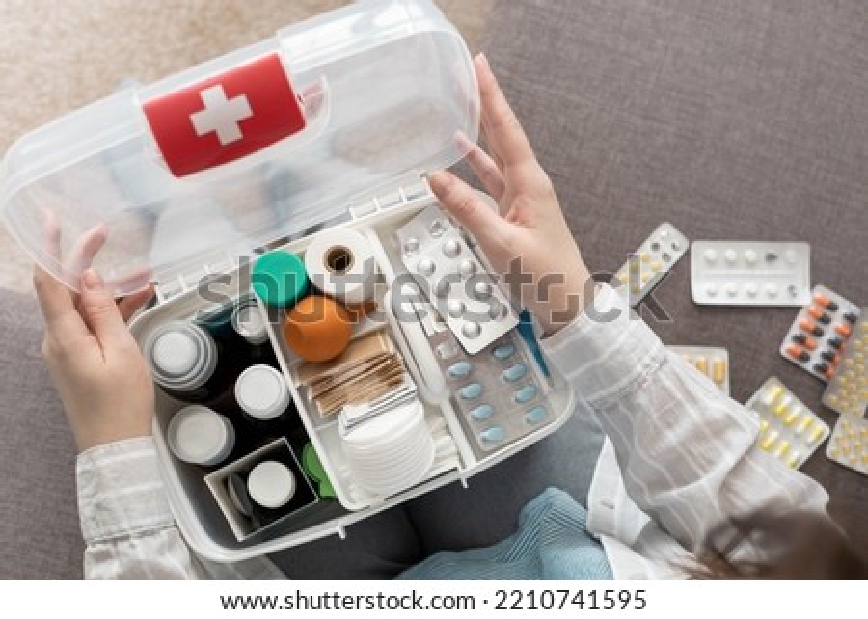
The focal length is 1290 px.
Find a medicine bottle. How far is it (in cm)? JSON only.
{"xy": [186, 361], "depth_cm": 84.7}
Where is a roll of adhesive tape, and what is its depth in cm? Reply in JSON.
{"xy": [342, 267], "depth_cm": 86.6}
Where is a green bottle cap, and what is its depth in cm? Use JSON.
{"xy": [278, 278], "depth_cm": 85.3}
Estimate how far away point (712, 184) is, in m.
0.997
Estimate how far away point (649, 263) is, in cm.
100.2
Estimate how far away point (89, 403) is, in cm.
82.1
